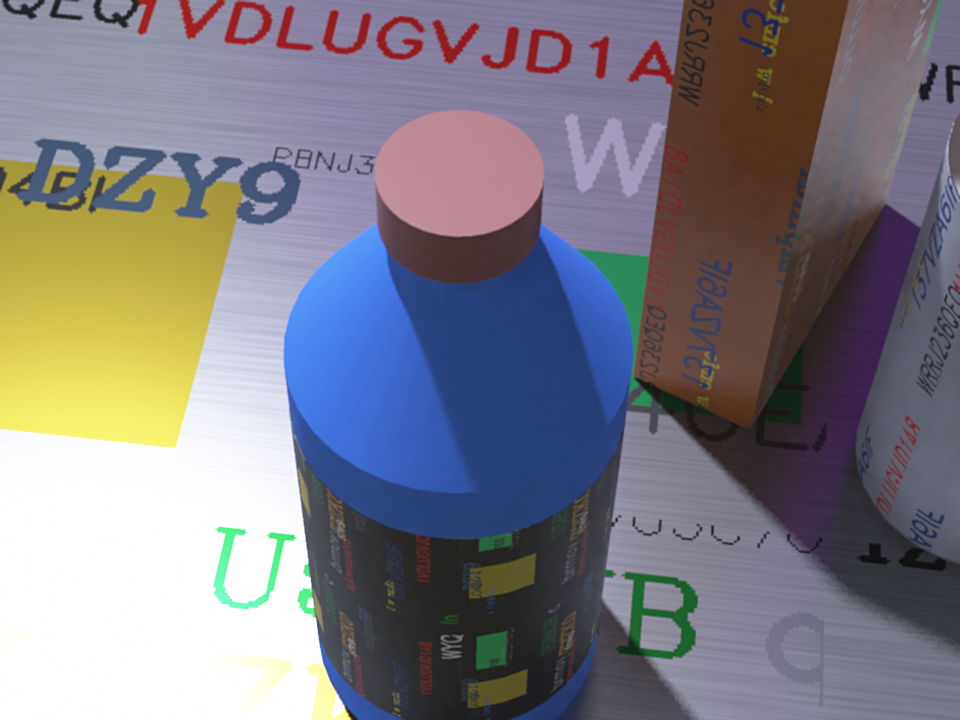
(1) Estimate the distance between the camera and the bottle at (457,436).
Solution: Around 34.4 cm.
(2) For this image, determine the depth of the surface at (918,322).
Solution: Estimated at 42.7 cm.
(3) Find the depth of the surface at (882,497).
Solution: Roughly 47.5 cm.
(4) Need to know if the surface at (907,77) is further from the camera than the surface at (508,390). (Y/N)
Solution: Y.
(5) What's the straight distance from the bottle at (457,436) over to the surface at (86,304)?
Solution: 21.0 cm
